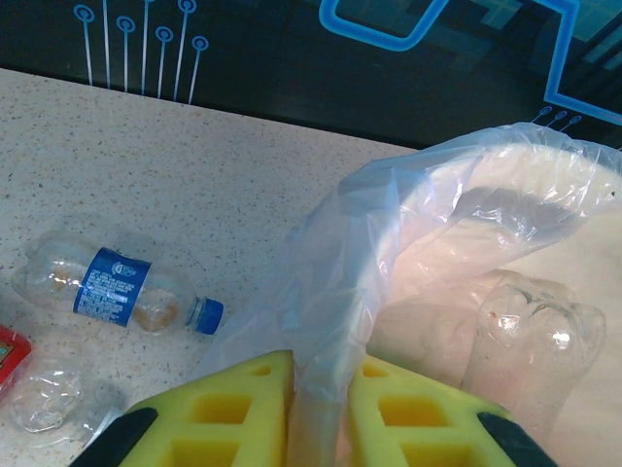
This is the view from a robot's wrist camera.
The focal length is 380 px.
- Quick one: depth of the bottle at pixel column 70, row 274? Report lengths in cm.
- About 28.6 centimetres.
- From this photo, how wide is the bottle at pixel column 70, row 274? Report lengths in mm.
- Approximately 52 millimetres.
